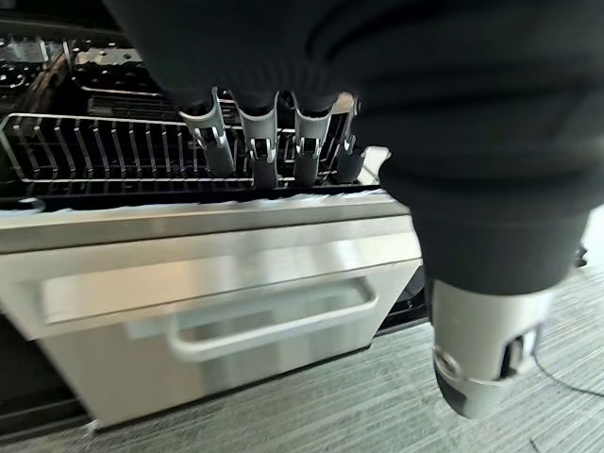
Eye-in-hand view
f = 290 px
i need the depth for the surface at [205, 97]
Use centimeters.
10.9cm or so.

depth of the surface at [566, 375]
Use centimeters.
Depth: 97.0cm.

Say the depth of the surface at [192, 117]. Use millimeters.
Estimated at 122mm.

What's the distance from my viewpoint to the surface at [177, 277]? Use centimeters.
That's 16.1cm.

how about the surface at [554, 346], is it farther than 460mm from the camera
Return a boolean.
True

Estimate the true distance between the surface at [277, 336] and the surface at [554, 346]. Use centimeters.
Straight line: 127.9cm.

